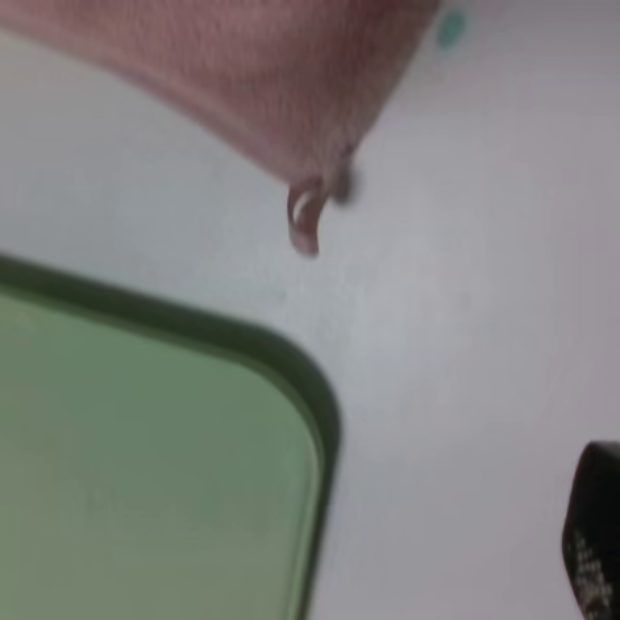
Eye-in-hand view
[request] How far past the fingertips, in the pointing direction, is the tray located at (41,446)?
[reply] Roughly 17 cm.
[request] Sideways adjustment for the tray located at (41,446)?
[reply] 7 cm left.
